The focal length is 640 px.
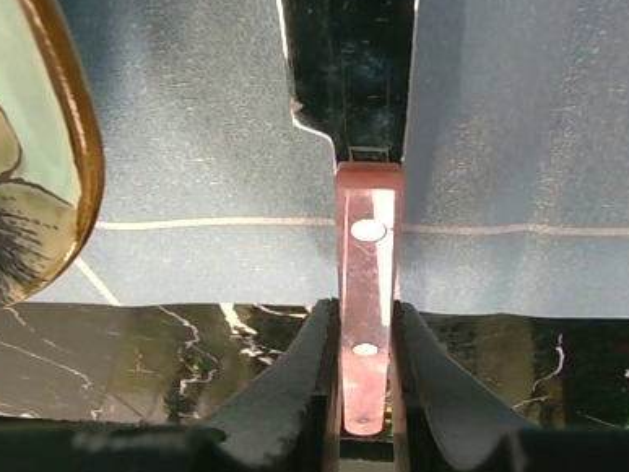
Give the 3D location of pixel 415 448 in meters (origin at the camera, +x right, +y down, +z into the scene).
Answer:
(0.011, 0.024, 0.071)

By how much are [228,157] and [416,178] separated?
37 millimetres

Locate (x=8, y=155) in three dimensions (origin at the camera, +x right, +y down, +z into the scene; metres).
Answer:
(-0.049, -0.013, 0.107)

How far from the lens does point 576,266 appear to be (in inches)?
5.72

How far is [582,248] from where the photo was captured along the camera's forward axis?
0.138m

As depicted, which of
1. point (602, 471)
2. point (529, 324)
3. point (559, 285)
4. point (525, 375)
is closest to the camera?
point (602, 471)

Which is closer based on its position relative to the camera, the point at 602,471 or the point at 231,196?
the point at 602,471

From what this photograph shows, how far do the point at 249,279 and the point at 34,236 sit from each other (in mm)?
64

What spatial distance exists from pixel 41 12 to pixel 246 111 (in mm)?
47

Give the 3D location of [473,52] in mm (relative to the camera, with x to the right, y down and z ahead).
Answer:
(24, -28, 95)

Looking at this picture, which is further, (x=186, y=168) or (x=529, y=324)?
(x=529, y=324)

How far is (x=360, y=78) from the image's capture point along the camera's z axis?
0.284 ft

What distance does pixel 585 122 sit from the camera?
10.4 cm

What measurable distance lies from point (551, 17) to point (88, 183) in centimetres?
7.1

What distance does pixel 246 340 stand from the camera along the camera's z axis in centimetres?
21.7

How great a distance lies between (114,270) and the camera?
0.176 m

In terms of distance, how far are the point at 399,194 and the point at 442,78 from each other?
2.0 centimetres

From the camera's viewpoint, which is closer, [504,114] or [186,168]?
[504,114]

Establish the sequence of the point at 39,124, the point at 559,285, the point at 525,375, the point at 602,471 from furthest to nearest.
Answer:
the point at 525,375
the point at 559,285
the point at 39,124
the point at 602,471

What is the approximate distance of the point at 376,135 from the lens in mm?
95

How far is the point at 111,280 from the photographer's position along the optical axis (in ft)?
0.596

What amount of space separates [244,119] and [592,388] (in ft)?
0.566

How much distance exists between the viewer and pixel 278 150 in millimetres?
122
